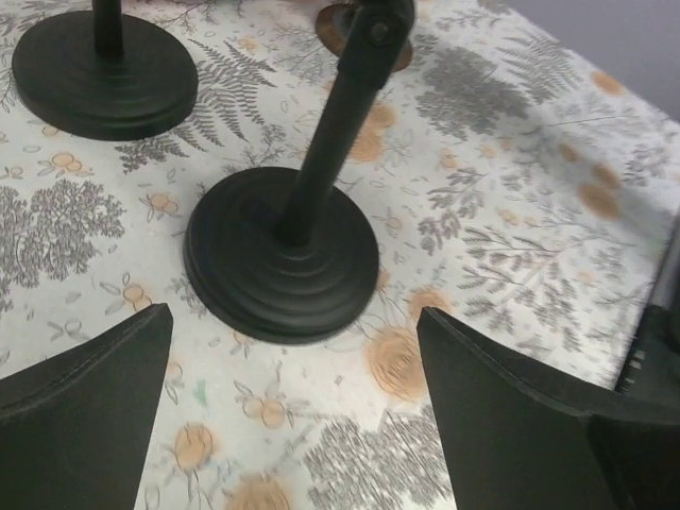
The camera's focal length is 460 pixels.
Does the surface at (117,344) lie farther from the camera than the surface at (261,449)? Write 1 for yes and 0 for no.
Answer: 0
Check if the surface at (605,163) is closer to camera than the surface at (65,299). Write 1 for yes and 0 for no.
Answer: 0
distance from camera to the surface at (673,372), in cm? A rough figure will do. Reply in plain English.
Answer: The camera's distance to the surface at (673,372) comes out to 32 centimetres.
